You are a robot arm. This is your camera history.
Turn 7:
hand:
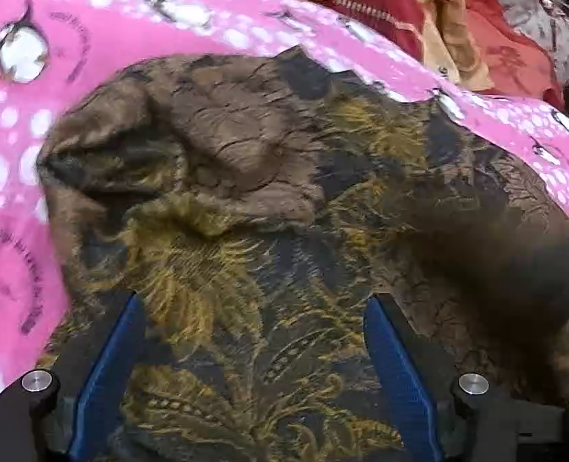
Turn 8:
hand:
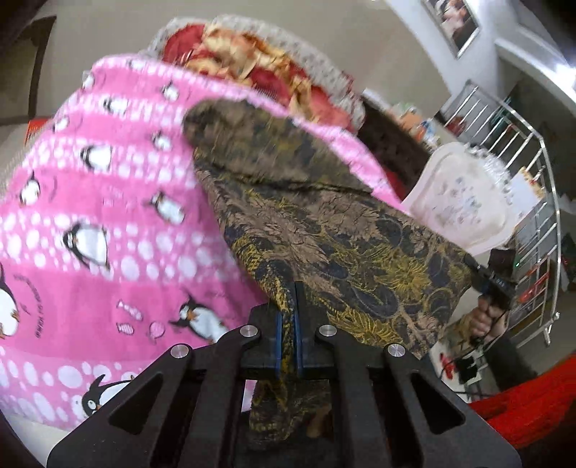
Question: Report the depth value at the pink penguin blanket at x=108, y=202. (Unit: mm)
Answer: 187 mm

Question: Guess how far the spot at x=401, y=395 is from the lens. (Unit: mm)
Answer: 47 mm

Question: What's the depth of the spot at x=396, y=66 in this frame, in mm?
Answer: 1272 mm

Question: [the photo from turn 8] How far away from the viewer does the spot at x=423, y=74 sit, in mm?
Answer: 1354 mm

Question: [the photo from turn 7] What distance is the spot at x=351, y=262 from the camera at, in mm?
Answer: 232 mm

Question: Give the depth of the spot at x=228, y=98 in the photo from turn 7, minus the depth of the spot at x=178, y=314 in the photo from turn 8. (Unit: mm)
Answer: 62 mm

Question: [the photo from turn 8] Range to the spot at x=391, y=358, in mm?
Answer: 63 mm

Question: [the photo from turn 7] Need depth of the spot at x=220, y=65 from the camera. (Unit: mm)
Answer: 242 mm

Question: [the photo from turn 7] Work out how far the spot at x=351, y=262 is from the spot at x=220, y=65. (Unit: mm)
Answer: 140 mm

